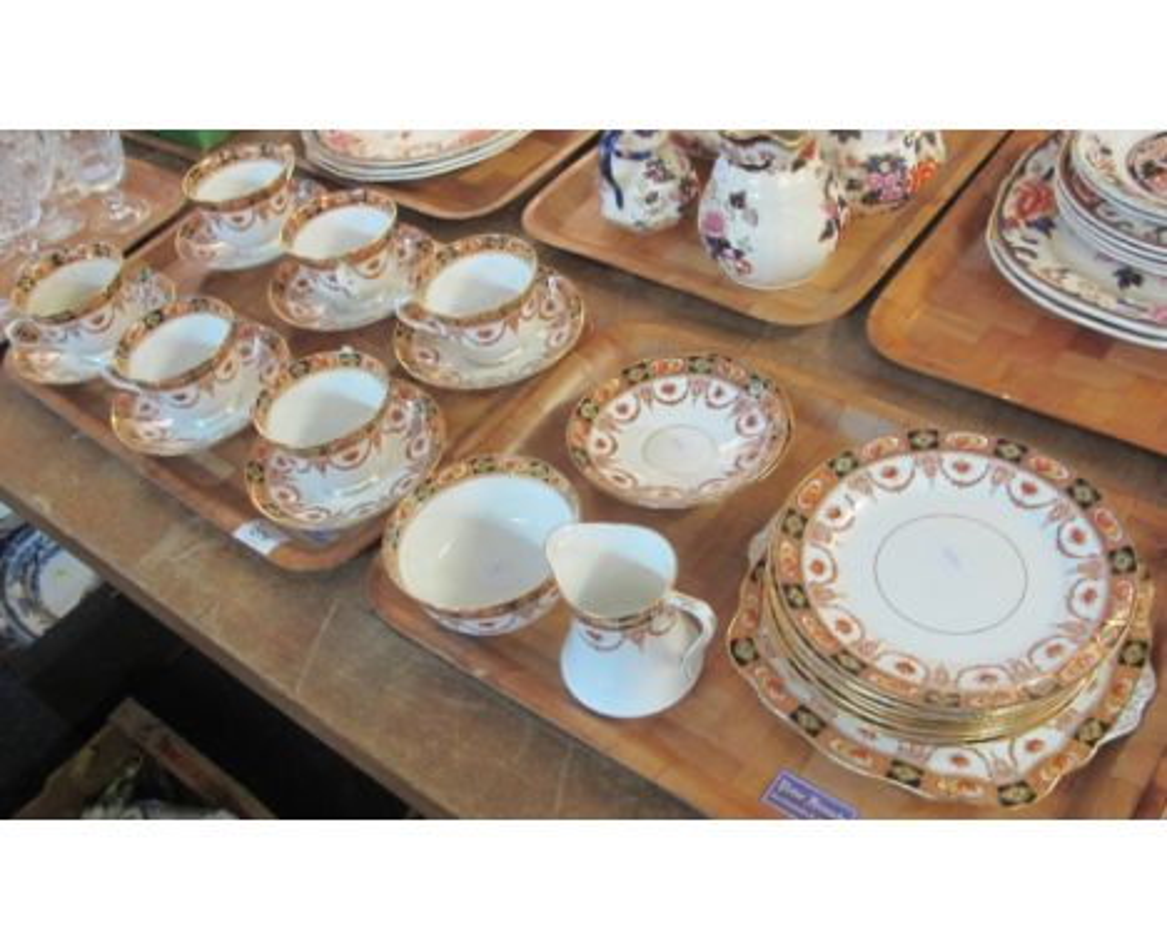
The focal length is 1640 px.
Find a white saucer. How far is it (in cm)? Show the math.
Location: (519, 365)
Edge pixels: (410, 372), (584, 315)
Span in pixels = sqrt((584 - 410)**2 + (372 - 315)**2) = 183 px
Real span ~ 13.5 cm
Depth = focal length * real span / span in pixels = 1640 * 13.5 / 183 = 121.0 cm
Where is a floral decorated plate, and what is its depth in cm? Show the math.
Location: (966, 761)
Edge pixels: (741, 676), (1135, 726)
Span in pixels = sqrt((1135 - 741)**2 + (726 - 676)**2) = 397 px
Real span ~ 22.2 cm
Depth = focal length * real span / span in pixels = 1640 * 22.2 / 397 = 91.7 cm
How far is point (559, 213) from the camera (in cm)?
132.7
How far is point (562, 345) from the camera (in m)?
1.185
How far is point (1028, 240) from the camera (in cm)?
115.9
